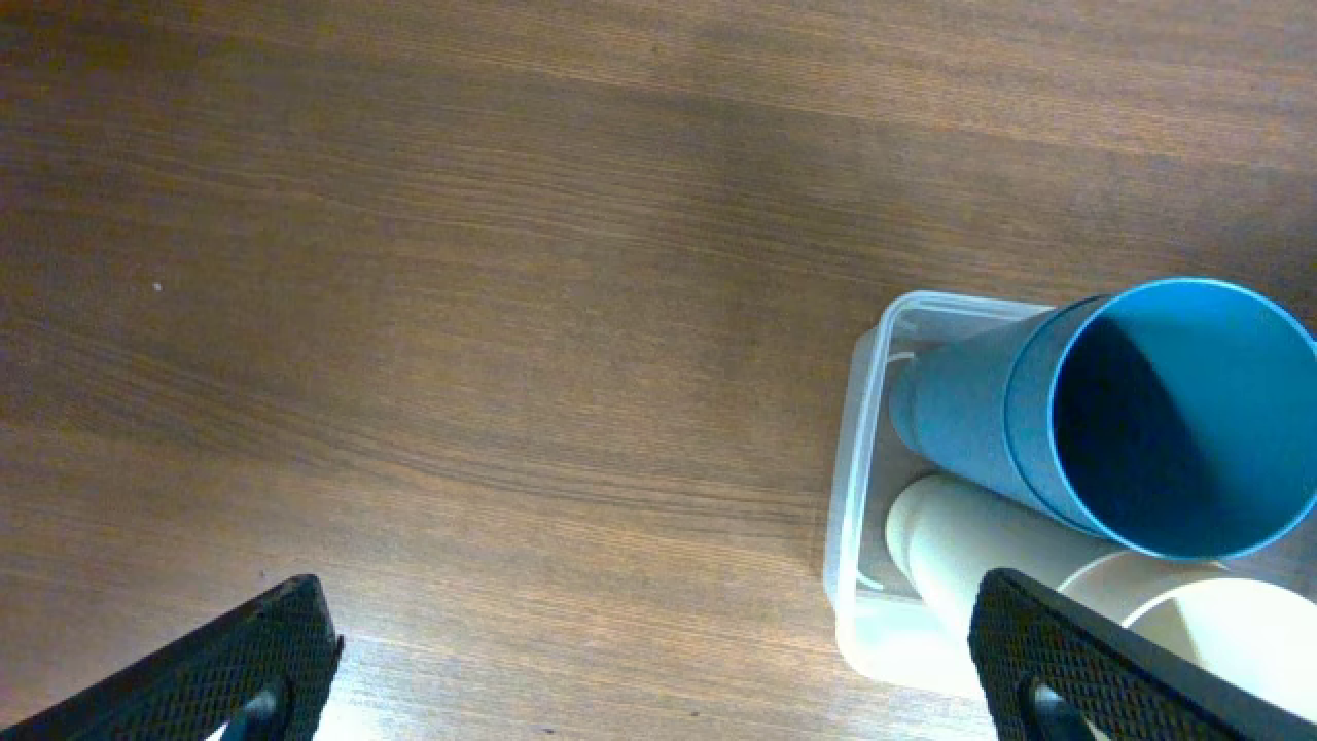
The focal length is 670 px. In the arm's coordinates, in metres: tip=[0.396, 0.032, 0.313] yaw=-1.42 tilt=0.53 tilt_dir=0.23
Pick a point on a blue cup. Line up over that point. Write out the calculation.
Blue cup: at (1122, 410)
Spot straight below the gripper: (679, 465)
Offset right in the image ≈ 0.196 m
Offset up in the image ≈ 0.034 m
Image right, in the arm's axes = (cos(yaw), sin(yaw)) = (cos(-1.42), sin(-1.42)) = (0.150, -0.989)
Image up, in the arm's axes = (-sin(yaw), cos(yaw)) = (0.989, 0.150)
Move = offset right × image right + offset up × image up = 0.196 × (0.150, -0.989) + 0.034 × (0.989, 0.150) = (0.063, -0.189) m
Target = tip + move = (0.396, 0.032) + (0.063, -0.189) = (0.459, -0.157) m
Length of the move = √(0.063² + (-0.189)²) = 0.199 m
Lined up to begin with (within 0.02 m)? 0.199 ≥ 0.02, so no
